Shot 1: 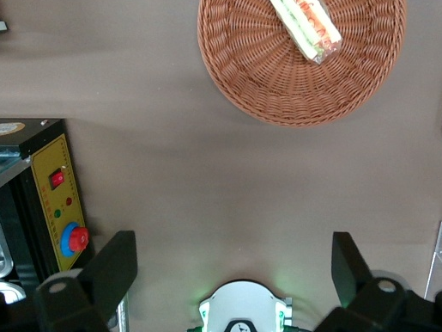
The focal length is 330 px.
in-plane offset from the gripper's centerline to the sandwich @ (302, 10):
Right 67 millimeters, up 160 millimeters
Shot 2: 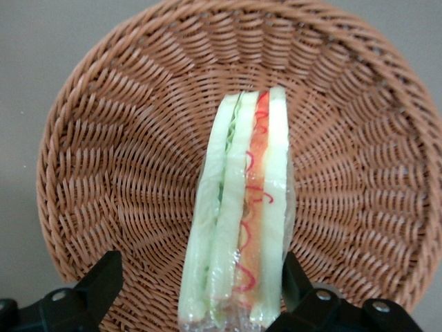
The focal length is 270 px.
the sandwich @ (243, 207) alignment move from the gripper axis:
Right 23 millimeters, up 36 millimeters
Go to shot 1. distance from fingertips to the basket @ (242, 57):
400 millimeters
